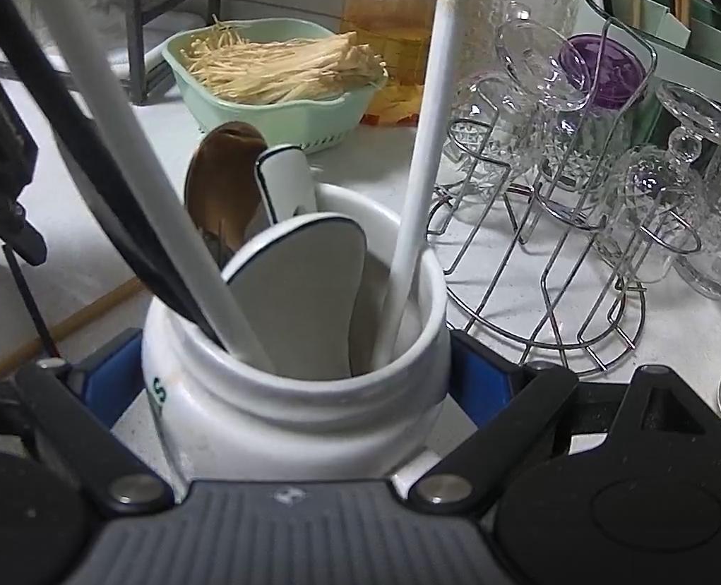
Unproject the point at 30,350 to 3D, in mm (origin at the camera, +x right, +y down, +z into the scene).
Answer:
(-161, 35, 221)

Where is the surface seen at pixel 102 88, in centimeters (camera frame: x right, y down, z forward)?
(-3.3, -2.6, 5.7)

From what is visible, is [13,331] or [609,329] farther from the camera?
[609,329]

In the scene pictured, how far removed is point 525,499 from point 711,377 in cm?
31.3

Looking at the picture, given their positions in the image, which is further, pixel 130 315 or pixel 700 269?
pixel 700 269

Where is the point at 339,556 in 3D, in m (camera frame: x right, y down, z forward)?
(-0.001, 0.028, 0.050)

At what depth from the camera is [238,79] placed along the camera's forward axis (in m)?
0.323

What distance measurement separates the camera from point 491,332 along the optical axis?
0.283 m

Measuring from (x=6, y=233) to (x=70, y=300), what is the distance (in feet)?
0.175

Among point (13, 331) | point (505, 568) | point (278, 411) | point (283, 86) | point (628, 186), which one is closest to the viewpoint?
point (505, 568)

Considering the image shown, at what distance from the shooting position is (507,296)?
0.998 ft

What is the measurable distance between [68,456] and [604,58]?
0.993 feet

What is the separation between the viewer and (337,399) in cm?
9.2

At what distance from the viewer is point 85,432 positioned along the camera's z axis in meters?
0.065

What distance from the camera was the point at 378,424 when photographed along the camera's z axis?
9.9 cm

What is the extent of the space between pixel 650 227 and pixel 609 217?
1.14 inches

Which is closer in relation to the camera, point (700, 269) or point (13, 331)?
point (13, 331)

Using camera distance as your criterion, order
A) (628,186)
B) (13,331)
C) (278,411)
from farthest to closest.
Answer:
1. (628,186)
2. (13,331)
3. (278,411)

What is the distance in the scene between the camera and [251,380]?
0.087 meters

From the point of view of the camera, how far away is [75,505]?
0.050m

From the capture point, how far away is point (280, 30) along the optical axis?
1.265 feet

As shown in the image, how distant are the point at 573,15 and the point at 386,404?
0.343 m

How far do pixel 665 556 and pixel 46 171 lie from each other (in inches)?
14.98
